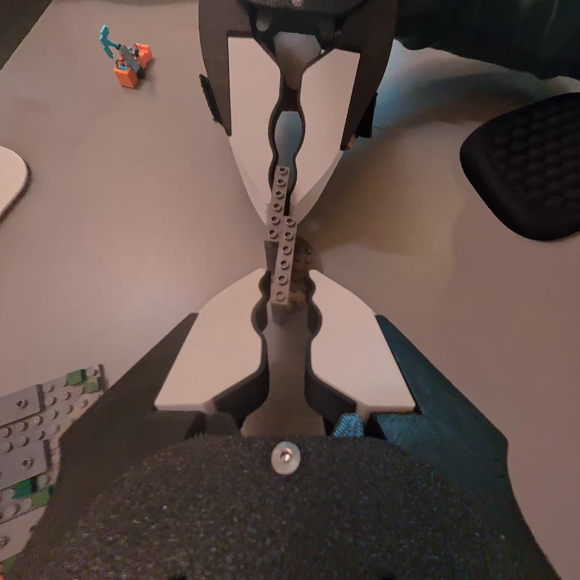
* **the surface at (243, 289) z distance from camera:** 108 millimetres
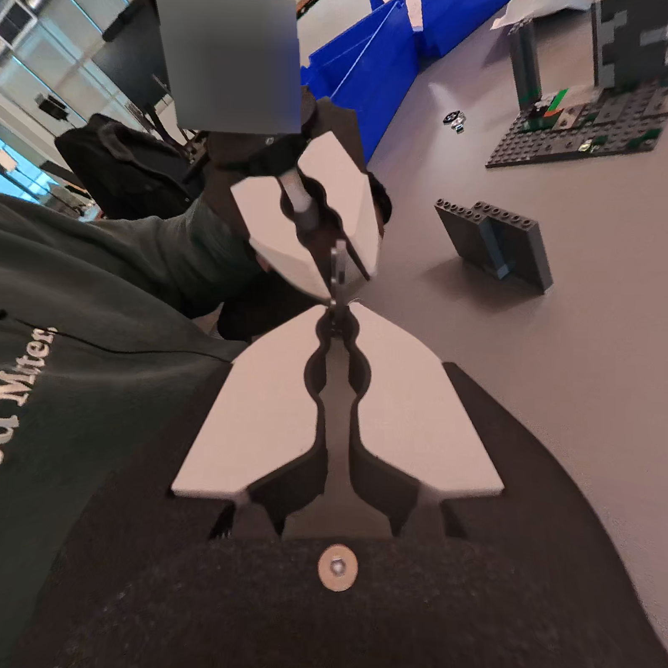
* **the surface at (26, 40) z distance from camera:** 4521 millimetres
